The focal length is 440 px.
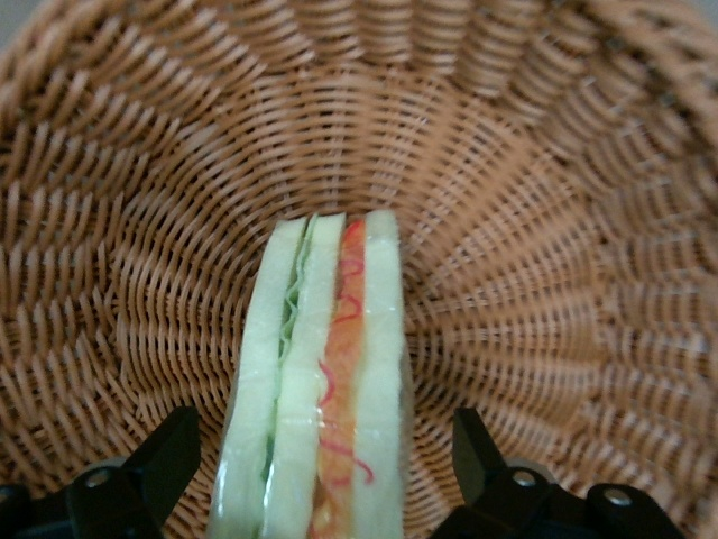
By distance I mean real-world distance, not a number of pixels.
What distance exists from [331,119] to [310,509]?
5.30 inches

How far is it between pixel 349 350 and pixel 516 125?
109 mm

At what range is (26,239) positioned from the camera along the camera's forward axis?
16.3 centimetres

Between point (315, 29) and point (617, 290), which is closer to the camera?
point (315, 29)

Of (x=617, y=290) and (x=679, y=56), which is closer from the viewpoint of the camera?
(x=679, y=56)

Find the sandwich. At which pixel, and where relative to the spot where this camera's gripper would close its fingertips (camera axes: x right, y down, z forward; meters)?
(325, 381), offset (0.002, -0.022, -0.040)

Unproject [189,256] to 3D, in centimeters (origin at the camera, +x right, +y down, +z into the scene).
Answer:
(-7.3, -0.8, 18.4)

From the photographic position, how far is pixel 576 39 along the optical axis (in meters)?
0.132

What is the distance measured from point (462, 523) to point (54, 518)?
0.091 meters

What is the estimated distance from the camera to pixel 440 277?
0.588ft

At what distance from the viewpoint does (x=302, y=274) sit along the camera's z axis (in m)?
0.146

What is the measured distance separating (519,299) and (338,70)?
117 mm

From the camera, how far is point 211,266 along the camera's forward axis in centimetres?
18.6

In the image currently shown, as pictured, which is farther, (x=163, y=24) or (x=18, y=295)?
(x=18, y=295)

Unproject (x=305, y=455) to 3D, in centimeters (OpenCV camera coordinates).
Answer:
(-1.5, 4.8, 11.5)

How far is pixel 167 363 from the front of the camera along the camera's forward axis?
0.196 m

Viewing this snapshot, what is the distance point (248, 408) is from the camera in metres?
0.126

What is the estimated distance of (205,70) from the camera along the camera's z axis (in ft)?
0.519
